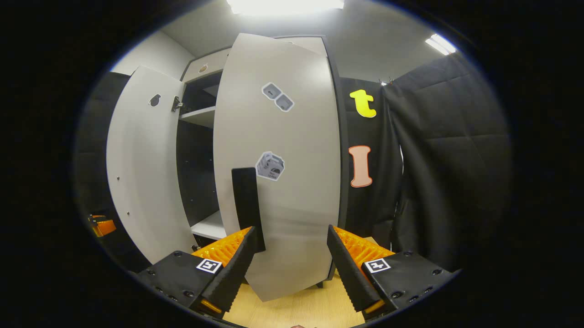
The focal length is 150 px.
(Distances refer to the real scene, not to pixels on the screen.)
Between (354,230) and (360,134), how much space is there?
785 millimetres

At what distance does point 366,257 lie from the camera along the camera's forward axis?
0.244 feet

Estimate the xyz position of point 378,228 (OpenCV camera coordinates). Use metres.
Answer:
(0.649, 0.530, 0.871)

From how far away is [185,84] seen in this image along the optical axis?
326mm

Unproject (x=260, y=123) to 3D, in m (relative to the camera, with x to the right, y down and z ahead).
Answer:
(-0.063, -0.098, 0.268)

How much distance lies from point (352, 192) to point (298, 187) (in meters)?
0.74

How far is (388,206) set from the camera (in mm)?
857

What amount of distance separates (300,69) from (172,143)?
0.44m

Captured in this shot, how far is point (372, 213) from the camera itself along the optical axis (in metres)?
0.91

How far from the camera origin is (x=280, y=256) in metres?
0.29

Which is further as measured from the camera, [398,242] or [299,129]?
[398,242]

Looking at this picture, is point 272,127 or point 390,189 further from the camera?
point 390,189

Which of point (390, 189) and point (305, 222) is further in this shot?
point (390, 189)

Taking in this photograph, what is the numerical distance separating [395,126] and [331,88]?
2.915 ft

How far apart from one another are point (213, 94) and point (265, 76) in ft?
1.36

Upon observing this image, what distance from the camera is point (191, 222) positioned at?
394mm

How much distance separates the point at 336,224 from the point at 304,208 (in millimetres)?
96

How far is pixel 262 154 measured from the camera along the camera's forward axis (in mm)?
273

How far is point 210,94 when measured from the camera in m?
0.50

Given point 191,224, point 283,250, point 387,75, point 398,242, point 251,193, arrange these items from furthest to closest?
point 387,75
point 398,242
point 191,224
point 283,250
point 251,193

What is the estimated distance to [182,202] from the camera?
14.57 inches

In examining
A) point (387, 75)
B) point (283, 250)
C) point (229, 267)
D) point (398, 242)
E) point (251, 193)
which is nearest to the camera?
point (229, 267)

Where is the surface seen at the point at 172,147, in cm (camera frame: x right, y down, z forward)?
(-37.7, -6.9, 33.5)
